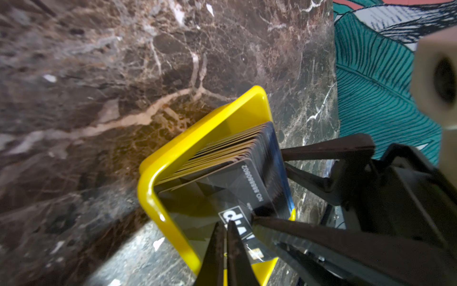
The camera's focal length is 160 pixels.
Prompt: What translation of the gripper, in its own frame, lands the fingertips on the yellow tray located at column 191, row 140 (inches)?
Response: 0.6 to the left / 2.1 up / 0.1 forward

